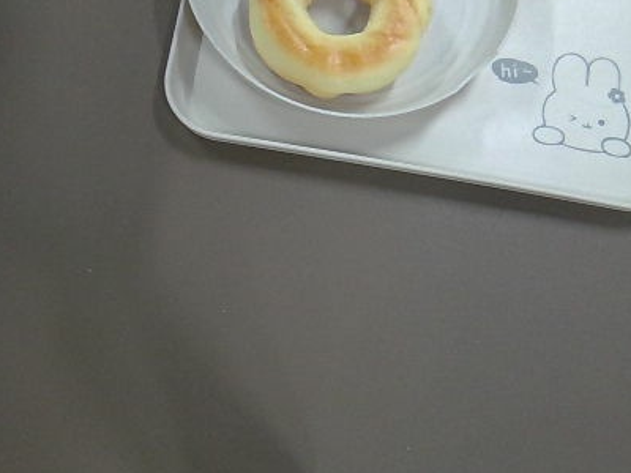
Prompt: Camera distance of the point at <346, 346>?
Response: around 0.393 metres

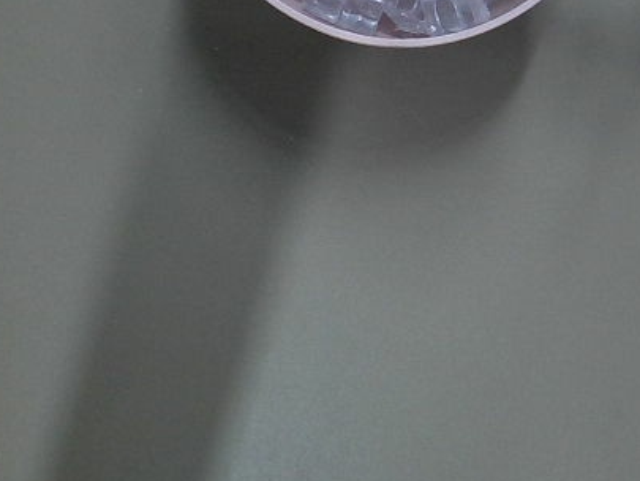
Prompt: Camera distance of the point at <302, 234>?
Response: around 0.412 metres

